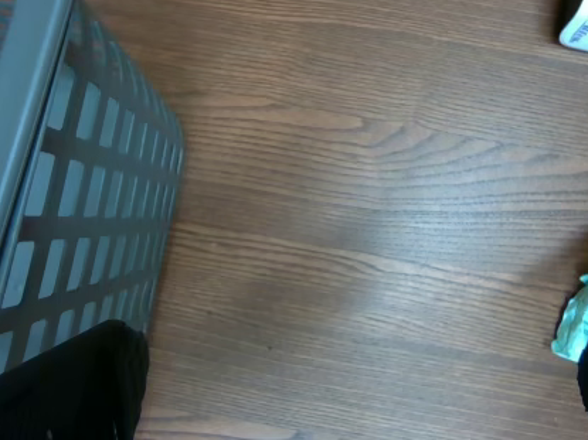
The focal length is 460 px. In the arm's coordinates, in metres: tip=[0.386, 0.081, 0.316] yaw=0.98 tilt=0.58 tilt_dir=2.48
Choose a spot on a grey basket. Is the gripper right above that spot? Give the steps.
Grey basket: at (12, 24)
Where the gripper would land: (341, 266)
Offset right in the picture ≈ -0.105 m
Offset up in the picture ≈ 0.086 m
Picture right, in the arm's axes = (cos(yaw), sin(yaw)) = (cos(0.98), sin(0.98)) = (0.557, 0.830)
Picture up, in the arm's axes = (-sin(yaw), cos(yaw)) = (-0.830, 0.557)
Move = offset right · picture right + offset up · picture up = -0.105 · (0.557, 0.830) + 0.086 · (-0.830, 0.557) = (-0.130, -0.039) m
Goal = tip + move = (0.386, 0.081) + (-0.130, -0.039) = (0.256, 0.042) m
Length of the move = √((-0.130)² + (-0.039)²) = 0.136 m
Lined up (within 0.02 m)? 0.136 ≥ 0.02, so no
